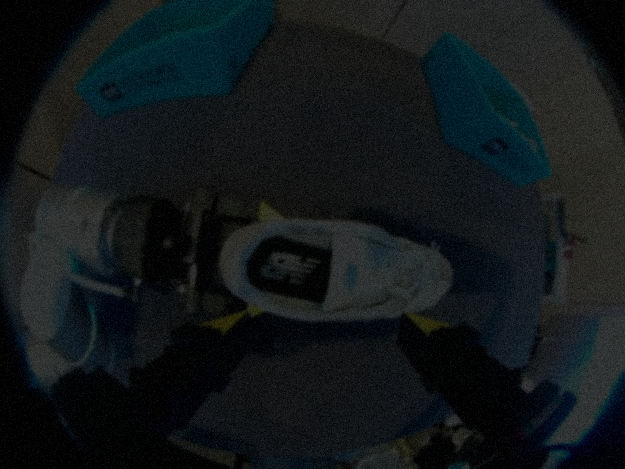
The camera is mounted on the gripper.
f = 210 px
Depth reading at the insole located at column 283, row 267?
8.2 inches.
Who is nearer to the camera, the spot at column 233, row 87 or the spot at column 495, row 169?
The spot at column 233, row 87.
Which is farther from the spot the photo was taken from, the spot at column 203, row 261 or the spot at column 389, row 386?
The spot at column 389, row 386.
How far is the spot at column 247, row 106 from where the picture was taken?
10.0 inches.
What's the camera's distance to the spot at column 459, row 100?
10.4 inches.
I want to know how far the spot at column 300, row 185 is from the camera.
10.3 inches.
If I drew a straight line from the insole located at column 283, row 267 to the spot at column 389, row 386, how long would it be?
10.6 inches.
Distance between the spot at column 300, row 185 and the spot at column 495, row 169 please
19.3 inches.
